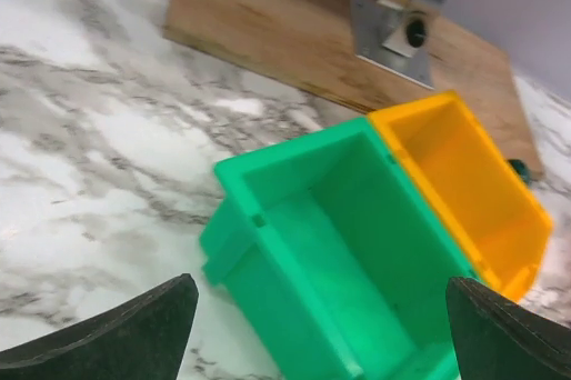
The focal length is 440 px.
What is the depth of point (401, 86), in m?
0.447
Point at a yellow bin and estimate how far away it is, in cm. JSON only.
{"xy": [486, 206], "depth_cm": 37.4}
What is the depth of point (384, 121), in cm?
29.6
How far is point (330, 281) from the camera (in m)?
0.308
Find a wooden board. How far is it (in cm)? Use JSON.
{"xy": [273, 18], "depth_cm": 38.9}
